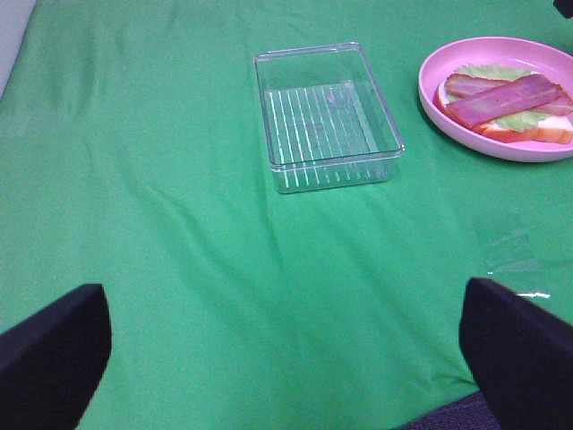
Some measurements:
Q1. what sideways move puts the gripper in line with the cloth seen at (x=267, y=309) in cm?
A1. left: 1.2

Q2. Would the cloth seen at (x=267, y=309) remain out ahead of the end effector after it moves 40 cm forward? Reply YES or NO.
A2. NO

